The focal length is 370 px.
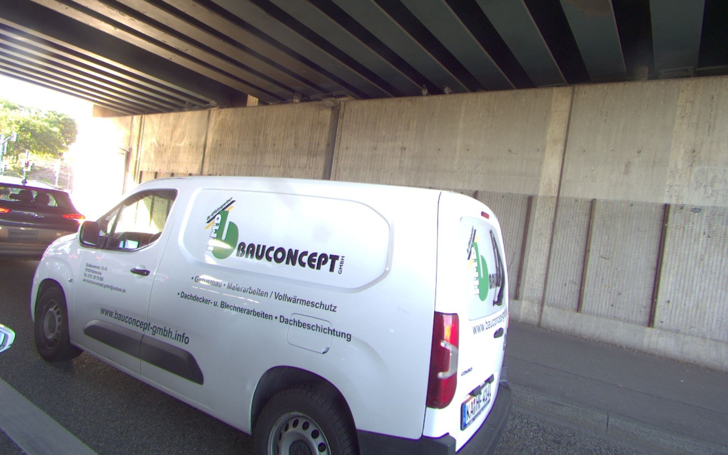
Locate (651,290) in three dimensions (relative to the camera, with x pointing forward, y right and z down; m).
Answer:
(6.31, 4.83, 0.85)

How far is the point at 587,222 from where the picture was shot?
6.83m

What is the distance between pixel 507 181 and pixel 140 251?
6.69m

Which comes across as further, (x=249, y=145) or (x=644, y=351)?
(x=249, y=145)

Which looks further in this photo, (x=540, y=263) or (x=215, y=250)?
(x=540, y=263)

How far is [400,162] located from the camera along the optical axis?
884 centimetres

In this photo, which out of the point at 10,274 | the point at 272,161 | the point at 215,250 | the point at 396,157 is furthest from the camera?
the point at 272,161

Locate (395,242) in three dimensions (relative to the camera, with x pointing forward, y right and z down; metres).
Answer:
(1.86, 0.15, 0.02)

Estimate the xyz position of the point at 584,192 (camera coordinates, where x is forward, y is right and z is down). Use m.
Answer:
(6.86, 4.02, -0.79)

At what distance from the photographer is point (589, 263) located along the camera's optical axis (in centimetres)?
674

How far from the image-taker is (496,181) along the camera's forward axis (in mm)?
7671

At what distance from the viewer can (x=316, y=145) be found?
33.4 feet

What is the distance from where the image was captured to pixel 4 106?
61298 mm

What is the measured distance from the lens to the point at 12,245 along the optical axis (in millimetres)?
6097

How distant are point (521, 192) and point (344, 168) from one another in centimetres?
435

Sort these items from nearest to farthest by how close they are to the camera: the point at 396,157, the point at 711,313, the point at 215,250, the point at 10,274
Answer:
the point at 215,250
the point at 711,313
the point at 10,274
the point at 396,157

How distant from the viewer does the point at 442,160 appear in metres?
8.34

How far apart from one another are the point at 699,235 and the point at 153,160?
52.8 ft

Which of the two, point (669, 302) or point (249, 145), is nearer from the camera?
point (669, 302)

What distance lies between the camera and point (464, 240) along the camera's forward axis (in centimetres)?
189

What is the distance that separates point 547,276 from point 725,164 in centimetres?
313

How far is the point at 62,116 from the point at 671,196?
8919 cm

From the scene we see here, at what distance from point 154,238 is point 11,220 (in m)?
5.43
